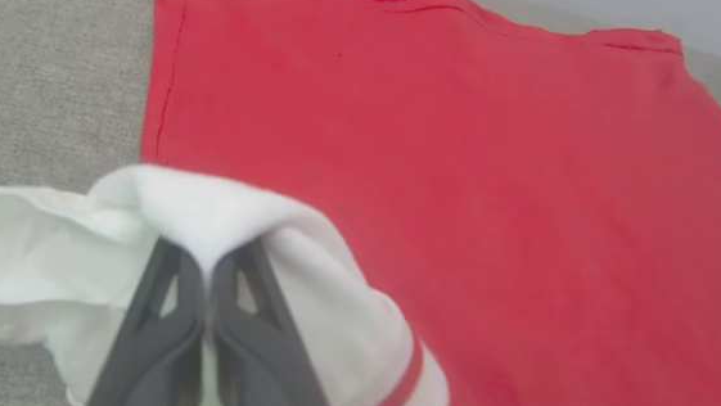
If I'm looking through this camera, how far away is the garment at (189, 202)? 92mm or so.
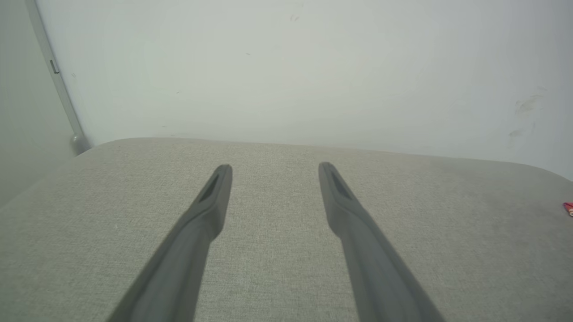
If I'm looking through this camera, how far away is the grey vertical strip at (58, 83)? 603mm or so.
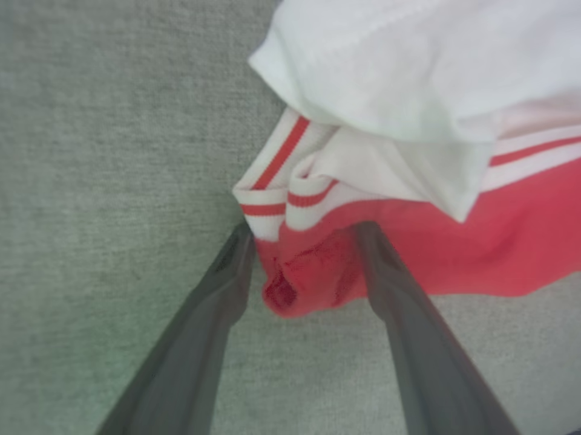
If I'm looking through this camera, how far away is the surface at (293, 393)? 117mm or so.
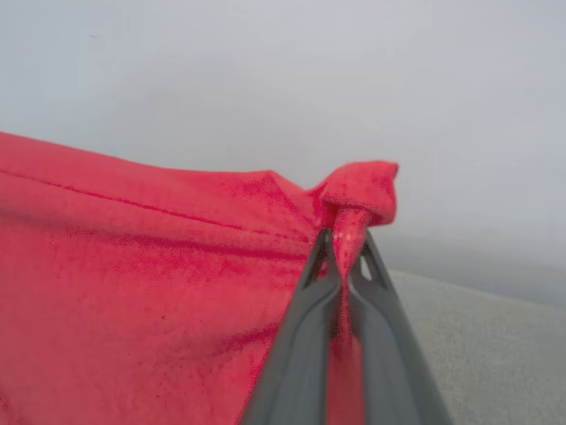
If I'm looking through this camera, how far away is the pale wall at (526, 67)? 312mm or so.
